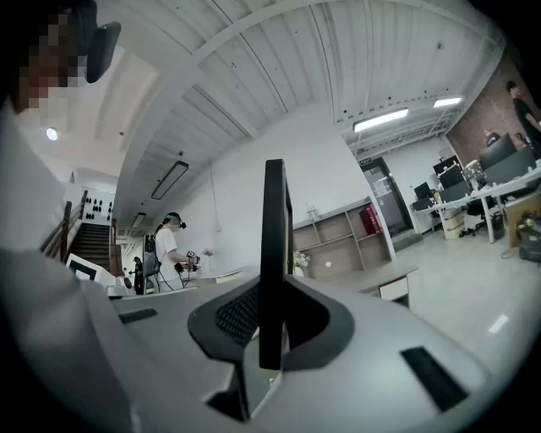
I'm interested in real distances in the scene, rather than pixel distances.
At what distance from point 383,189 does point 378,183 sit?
0.693ft

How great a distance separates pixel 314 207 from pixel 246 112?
60.97 inches

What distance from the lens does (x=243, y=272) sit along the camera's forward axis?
4.908 feet

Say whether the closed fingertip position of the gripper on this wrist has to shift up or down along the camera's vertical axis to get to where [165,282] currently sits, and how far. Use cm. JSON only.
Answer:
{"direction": "down", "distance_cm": 51.3}

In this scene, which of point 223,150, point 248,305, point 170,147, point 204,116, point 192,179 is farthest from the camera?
point 192,179

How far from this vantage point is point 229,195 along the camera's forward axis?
1.771 meters

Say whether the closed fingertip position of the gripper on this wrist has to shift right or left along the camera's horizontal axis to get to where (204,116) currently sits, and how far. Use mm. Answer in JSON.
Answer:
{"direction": "left", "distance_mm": 882}

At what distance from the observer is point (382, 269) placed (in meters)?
0.754

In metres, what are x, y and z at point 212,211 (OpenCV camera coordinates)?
(-0.946, -0.035, 1.888)

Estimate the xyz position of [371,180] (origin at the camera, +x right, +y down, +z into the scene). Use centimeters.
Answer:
(293.8, -97.3, 317.2)

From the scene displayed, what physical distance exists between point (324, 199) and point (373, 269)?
78.4 cm

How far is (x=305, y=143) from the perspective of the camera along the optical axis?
4.540 ft

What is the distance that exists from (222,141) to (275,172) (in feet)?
7.150

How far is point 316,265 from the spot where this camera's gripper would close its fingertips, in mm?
1248

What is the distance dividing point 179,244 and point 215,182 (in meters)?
1.541

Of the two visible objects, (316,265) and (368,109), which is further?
(368,109)

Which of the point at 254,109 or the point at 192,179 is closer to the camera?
the point at 254,109

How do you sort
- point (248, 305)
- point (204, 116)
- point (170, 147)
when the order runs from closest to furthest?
point (248, 305) < point (204, 116) < point (170, 147)

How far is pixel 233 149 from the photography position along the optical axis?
1892 millimetres

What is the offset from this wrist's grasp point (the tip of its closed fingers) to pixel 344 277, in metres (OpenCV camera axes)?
(0.615, 0.496, 0.822)

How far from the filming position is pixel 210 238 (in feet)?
5.994

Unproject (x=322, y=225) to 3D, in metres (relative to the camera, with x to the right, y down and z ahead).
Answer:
(0.491, 0.121, 1.208)

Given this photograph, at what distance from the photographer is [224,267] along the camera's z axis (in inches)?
64.81

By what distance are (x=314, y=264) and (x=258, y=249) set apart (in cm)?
65.0

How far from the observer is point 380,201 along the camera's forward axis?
300.1 cm

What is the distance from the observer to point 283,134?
1532mm

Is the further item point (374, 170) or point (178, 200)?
point (374, 170)
